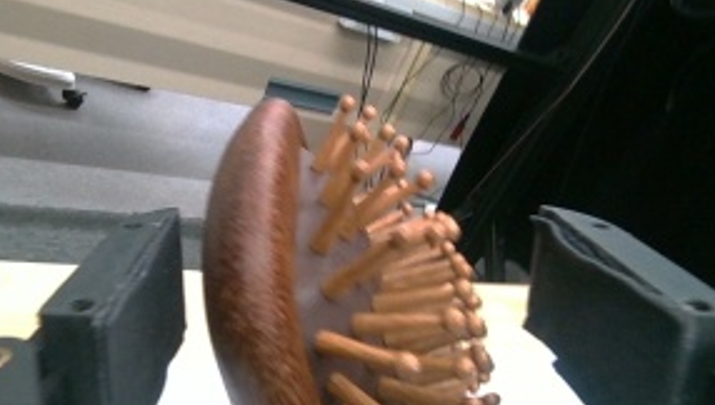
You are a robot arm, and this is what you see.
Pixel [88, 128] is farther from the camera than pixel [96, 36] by 0.43 m.
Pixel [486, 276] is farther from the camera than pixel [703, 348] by 1.44 m.
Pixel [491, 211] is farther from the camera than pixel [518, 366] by 0.99 m.
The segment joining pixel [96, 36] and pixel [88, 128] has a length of 0.52 m.
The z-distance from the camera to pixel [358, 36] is 1.40 m.
